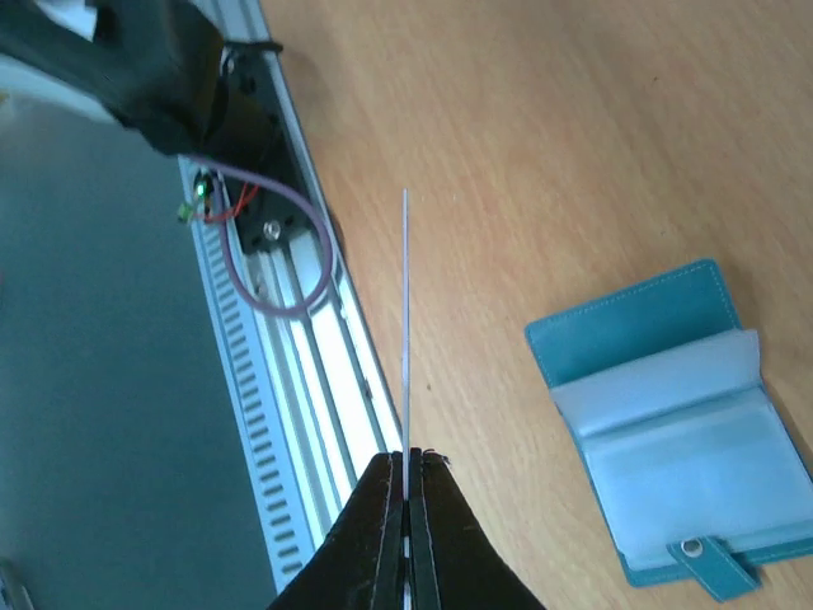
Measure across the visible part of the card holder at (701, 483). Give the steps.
Actual size ≈ 9.8 cm
Edge pixels: (589, 478), (770, 403)
Apparent size = √((770 − 589)² + (478 − 403)²) = 196 px
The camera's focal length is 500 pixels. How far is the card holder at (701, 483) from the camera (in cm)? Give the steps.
Distance = focal length × actual size / apparent size = 500 × 9.8 / 196 = 25.0 cm
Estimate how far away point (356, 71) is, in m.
0.415
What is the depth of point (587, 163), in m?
0.323
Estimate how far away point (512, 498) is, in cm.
30.5
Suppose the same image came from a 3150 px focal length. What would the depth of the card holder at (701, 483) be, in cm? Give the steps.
Distance = focal length × actual size / apparent size = 3150 × 9.8 / 196 = 157.5 cm
